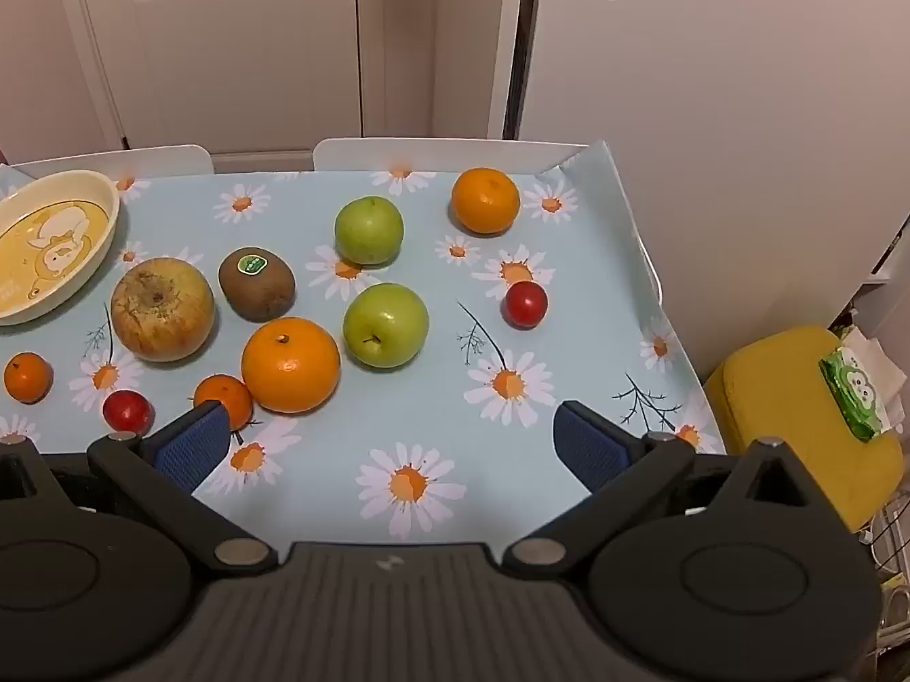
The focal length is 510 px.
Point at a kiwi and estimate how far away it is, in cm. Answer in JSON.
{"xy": [256, 284], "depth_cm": 34.4}
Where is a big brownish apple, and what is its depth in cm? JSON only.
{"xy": [163, 310], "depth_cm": 30.1}
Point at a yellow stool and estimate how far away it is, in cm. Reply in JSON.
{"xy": [802, 425], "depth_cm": 61.6}
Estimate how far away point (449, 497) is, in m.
0.276
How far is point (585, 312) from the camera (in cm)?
36.7
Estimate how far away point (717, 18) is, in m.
0.402
